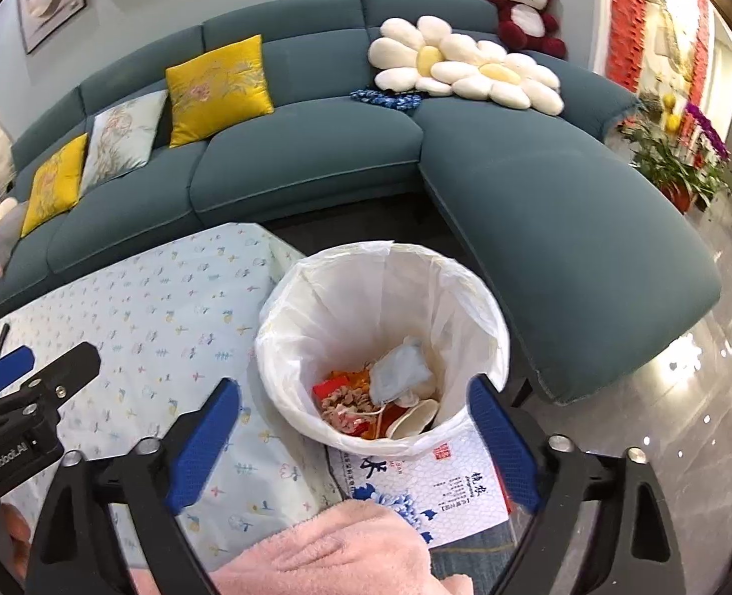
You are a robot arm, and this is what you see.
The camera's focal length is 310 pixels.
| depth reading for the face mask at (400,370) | 40 centimeters |
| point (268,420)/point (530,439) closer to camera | Point (530,439) |
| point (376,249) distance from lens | 38 centimeters |
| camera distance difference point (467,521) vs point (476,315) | 6 centimeters |
